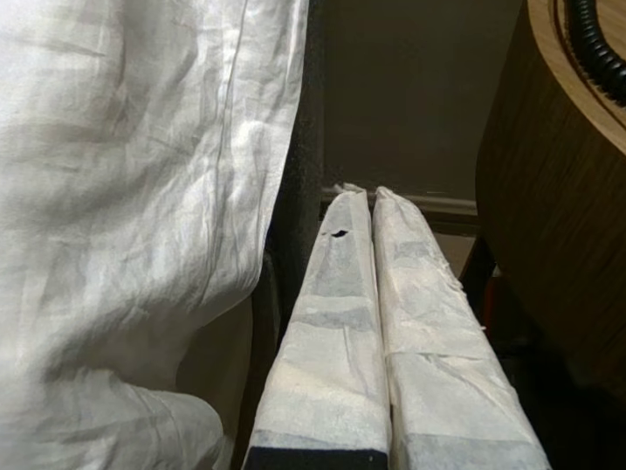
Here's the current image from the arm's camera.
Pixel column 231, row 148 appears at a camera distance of 29.3 centimeters.
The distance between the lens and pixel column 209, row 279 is 26.0 centimeters.
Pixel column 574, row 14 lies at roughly 32.3 centimeters from the camera.
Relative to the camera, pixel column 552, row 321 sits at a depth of 37.5 centimeters.
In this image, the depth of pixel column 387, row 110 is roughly 79.3 centimeters.
